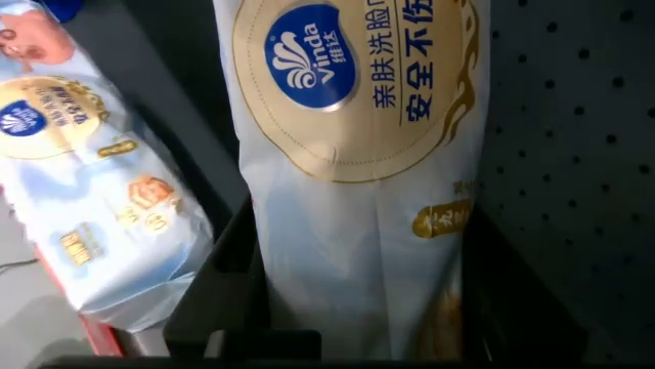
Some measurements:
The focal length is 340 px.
Distance of the spot at pixel (24, 22) from camera < 100 millimetres?
no

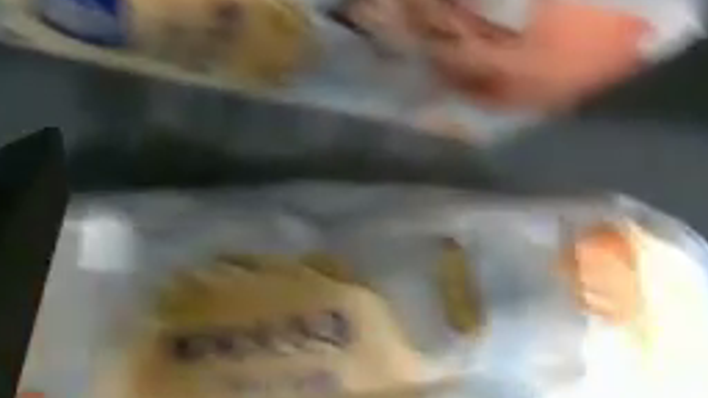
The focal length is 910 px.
Distance of the spot at pixel (1, 275) from camera < 43 millimetres?
no

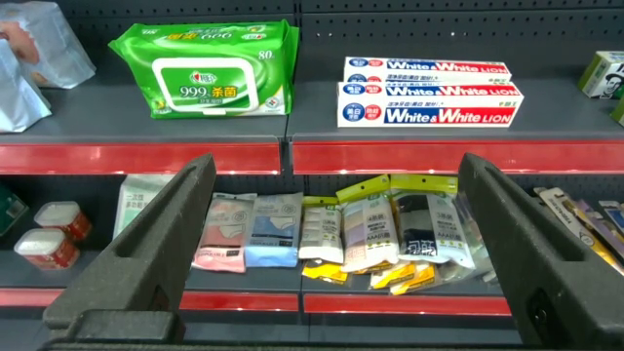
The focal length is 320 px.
Distance of the spot at pixel (350, 83) from camera < 600 millimetres?
yes

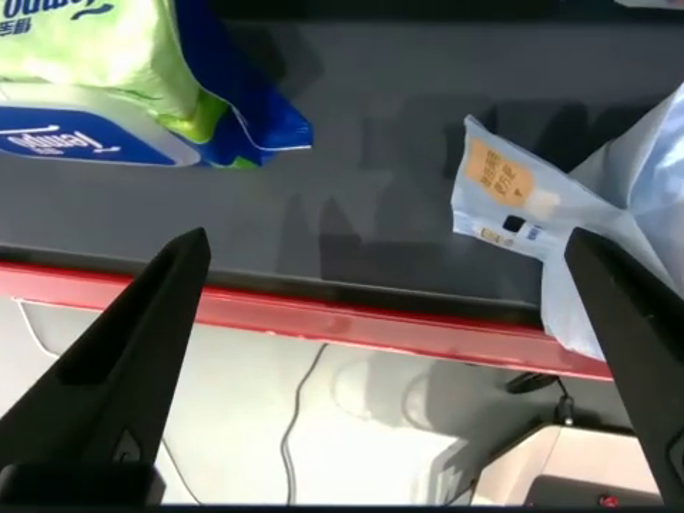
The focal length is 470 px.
Distance of the spot at pixel (329, 473) from camera < 2000 millimetres?
yes

